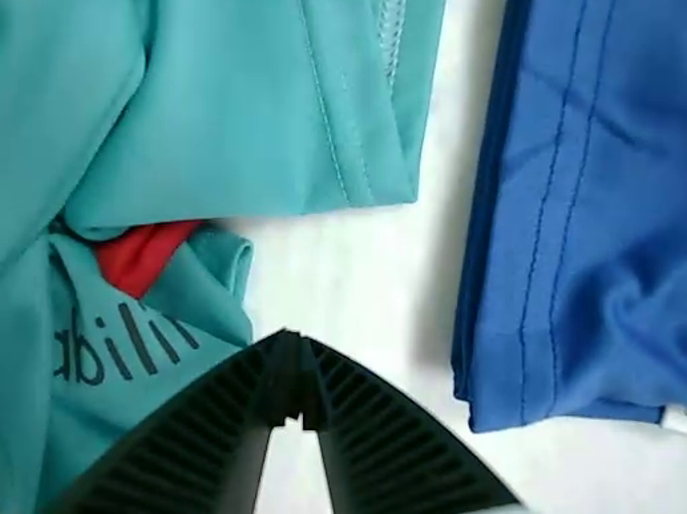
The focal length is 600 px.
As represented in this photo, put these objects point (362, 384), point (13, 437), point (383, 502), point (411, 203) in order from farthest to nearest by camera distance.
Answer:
point (411, 203), point (13, 437), point (362, 384), point (383, 502)

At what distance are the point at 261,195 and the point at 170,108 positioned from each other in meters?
0.03

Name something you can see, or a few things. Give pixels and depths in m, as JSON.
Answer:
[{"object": "teal shirt", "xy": [102, 92], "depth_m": 0.119}]

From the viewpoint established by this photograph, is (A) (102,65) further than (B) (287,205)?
No

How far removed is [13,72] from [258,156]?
5.3 centimetres

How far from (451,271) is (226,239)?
0.06m

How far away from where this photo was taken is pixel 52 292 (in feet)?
0.44

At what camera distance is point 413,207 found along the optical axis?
0.16 meters

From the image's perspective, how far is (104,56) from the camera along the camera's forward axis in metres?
0.12

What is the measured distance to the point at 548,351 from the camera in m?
0.16

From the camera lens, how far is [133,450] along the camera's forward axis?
92mm

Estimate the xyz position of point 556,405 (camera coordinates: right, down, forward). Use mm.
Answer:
(54, 38, 155)

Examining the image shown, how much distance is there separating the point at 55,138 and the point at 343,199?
67mm

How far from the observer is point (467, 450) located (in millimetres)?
93

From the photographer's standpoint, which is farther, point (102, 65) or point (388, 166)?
point (388, 166)

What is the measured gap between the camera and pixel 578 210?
0.16 m

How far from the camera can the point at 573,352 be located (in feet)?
0.51

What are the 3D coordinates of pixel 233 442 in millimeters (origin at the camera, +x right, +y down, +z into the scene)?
(-18, 30, 95)
